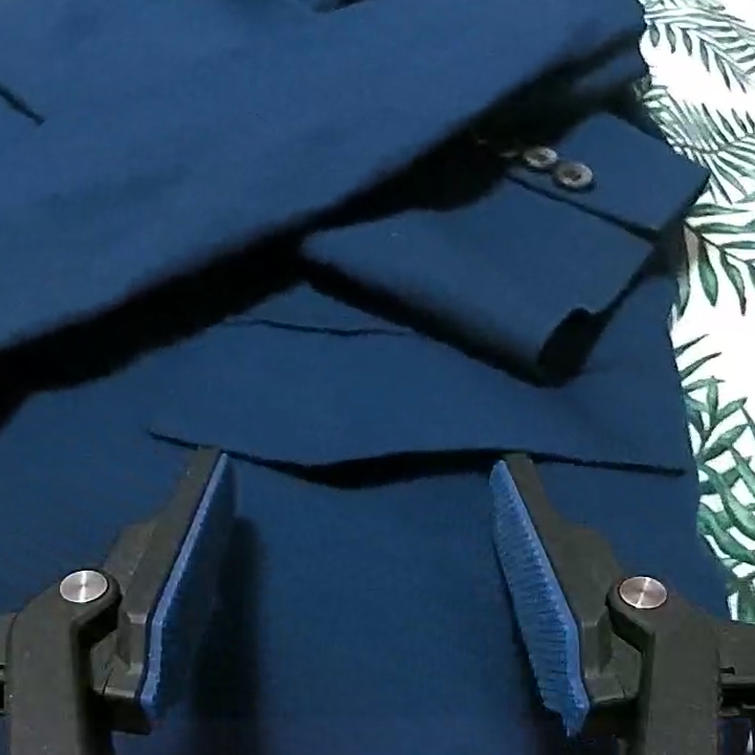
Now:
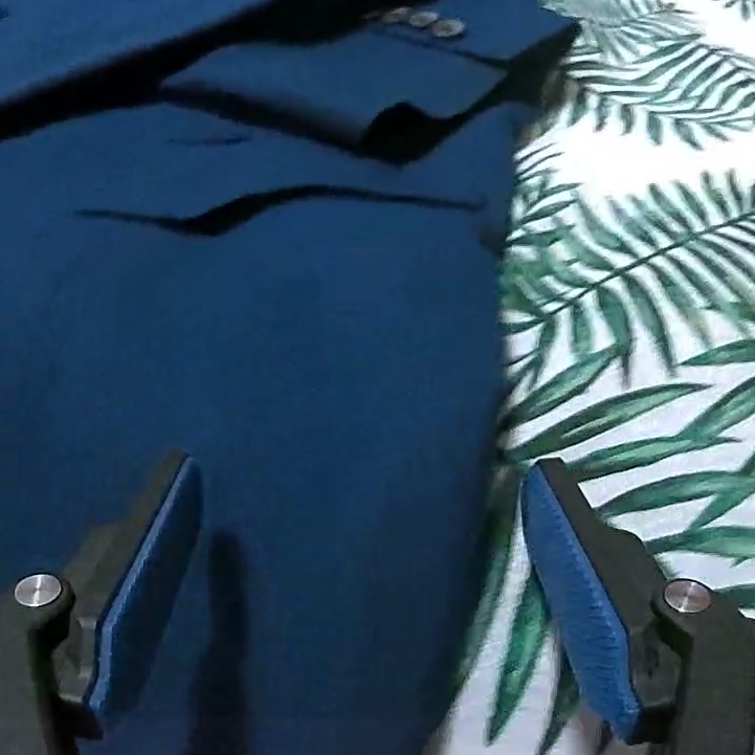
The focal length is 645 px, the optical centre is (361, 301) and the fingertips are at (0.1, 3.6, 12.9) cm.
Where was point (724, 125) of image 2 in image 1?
out of view
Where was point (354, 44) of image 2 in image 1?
[488, 202]
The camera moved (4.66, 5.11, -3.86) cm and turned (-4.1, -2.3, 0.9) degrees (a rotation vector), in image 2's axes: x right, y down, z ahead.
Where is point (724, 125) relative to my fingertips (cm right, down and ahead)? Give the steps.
In image 1: out of view, so can't triangulate
Estimated depth ~ 21.0 cm
Right of the camera ~ 13.7 cm
Down from the camera ~ -6.7 cm
Offset = (right, down, depth) - fingertips = (13.7, -6.7, 21.0) - (0.1, 3.6, 12.9) = (13.6, -10.3, 8.1) cm
Would the fingertips close on that exact spot? no
